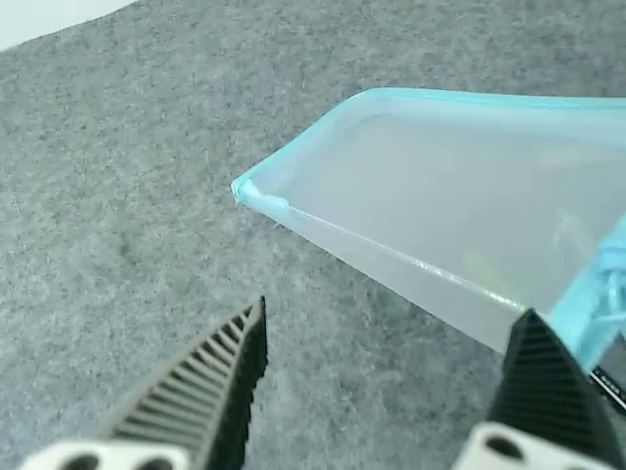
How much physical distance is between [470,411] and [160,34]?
1.227 ft

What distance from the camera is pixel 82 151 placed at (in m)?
0.349

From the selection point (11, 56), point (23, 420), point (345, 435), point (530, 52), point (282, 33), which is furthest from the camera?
point (11, 56)

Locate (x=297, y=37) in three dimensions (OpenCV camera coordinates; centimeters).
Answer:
(-1.1, -16.0, 35.8)

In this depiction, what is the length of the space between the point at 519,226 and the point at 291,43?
9.35 inches

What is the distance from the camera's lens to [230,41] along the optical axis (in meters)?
0.368

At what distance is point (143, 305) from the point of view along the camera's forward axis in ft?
0.950

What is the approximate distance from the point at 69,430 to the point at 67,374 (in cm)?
3.4

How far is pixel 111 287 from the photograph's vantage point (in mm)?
300

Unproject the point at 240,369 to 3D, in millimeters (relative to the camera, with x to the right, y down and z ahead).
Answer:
(-16, 29, 96)

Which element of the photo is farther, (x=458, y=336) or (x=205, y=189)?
(x=205, y=189)

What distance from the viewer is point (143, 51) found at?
0.380 m

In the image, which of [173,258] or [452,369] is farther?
[173,258]

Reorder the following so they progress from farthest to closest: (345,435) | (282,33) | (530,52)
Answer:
(282,33)
(530,52)
(345,435)

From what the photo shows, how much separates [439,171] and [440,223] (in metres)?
0.035

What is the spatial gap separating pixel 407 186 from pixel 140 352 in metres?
0.193

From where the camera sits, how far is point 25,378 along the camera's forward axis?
285mm

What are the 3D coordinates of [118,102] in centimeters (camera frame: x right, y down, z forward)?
(-15.7, -10.9, 36.2)

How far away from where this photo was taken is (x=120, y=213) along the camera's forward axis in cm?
32.1

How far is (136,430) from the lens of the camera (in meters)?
0.079

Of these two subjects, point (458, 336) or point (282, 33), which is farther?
point (282, 33)

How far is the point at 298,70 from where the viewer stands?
345 millimetres

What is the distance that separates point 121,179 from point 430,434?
27.1cm
